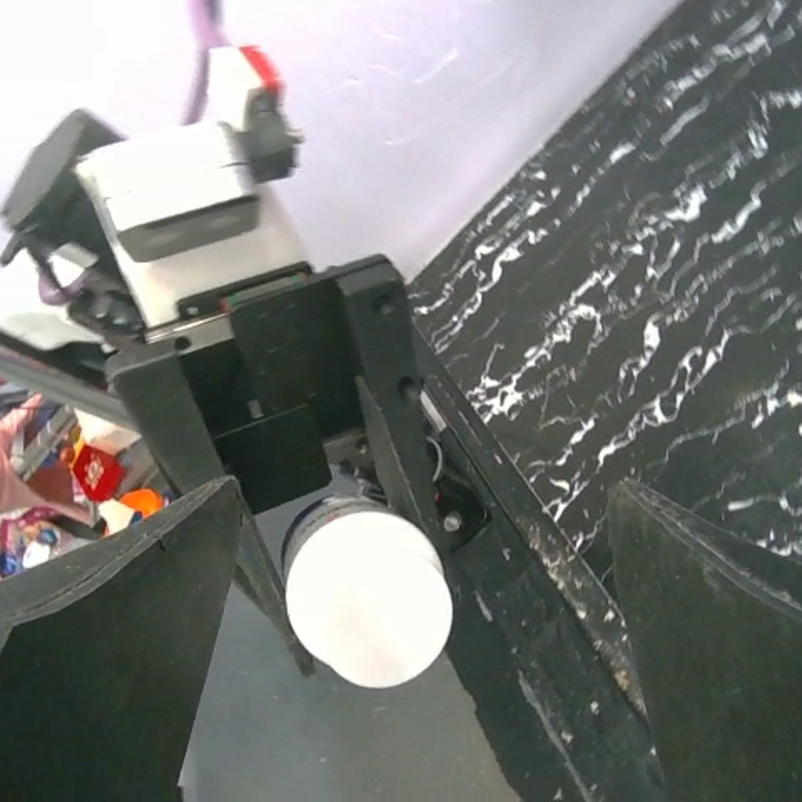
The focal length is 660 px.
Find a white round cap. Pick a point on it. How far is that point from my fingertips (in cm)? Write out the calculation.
Where the fingertips would meet: pixel (422, 495), depth ≈ 14.9 cm
White round cap: pixel (370, 605), depth ≈ 18.5 cm
Forward = object depth − fingertip depth = 18.5 − 14.9 = 3.6 cm
Right of the fingertips ≈ -1.5 cm
Down from the fingertips ≈ 3.6 cm
Straight-line distance = √(forward² + right² + down²) = √(3.6² + (-1.5)² + 3.6²) = 5.3 cm
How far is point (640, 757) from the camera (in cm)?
47.2
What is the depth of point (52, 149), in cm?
25.4
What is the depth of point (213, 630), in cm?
12.8
